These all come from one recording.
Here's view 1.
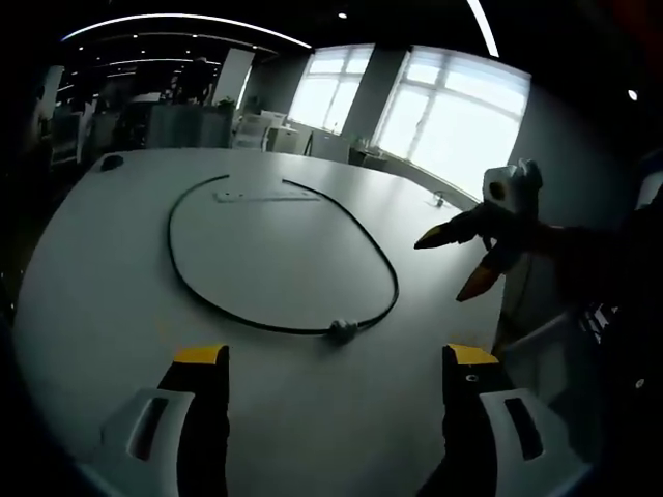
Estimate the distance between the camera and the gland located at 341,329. approx. 23.5 cm
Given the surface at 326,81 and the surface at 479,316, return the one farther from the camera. the surface at 326,81
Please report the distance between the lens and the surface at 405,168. approx. 251.8 cm
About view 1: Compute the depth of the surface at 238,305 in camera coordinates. approx. 23.4 cm
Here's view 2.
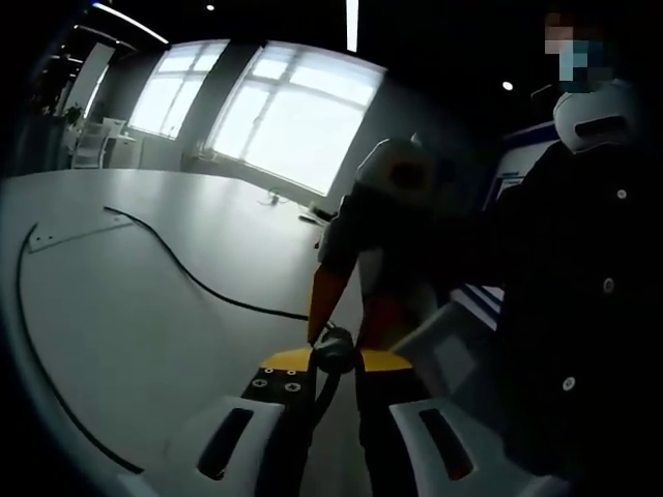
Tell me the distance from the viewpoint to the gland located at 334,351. approx. 10.7 cm
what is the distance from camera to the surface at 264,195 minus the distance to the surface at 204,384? approx. 139.4 cm
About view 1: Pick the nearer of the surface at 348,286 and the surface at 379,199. the surface at 348,286
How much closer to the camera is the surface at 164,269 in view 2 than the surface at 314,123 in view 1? 336.3 cm
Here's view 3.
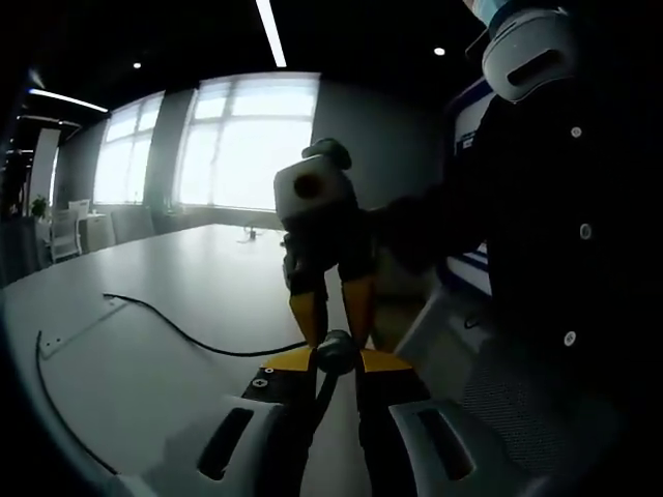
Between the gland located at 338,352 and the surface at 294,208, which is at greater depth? the surface at 294,208
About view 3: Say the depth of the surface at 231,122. approx. 213.9 cm
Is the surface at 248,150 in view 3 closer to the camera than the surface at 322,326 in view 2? no
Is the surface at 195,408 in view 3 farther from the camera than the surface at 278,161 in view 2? no
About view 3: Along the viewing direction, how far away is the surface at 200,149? approx. 219.3 cm
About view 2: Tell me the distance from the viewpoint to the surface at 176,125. approx. 225.4 cm
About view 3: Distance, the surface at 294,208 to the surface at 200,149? approx. 288.1 cm
